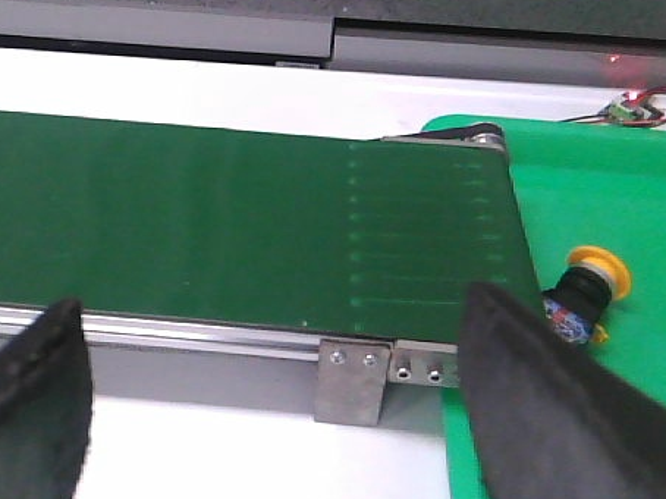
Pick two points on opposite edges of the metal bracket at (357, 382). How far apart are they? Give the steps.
Actual size ≈ 3.3 cm
Edges: (317, 379), (384, 385)
Size in the image = √((384 − 317)² + (385 − 379)²) = 67 px
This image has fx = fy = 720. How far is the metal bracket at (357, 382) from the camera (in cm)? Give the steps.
Depth = focal length × actual size ÷ size in the image = 720 × 3.3 ÷ 67 = 35.5 cm
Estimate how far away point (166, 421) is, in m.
0.387
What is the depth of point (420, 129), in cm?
58.4
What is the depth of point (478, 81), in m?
0.641
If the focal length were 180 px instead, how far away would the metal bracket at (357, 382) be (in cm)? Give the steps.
Depth = focal length × actual size ÷ size in the image = 180 × 3.3 ÷ 67 = 8.9 cm
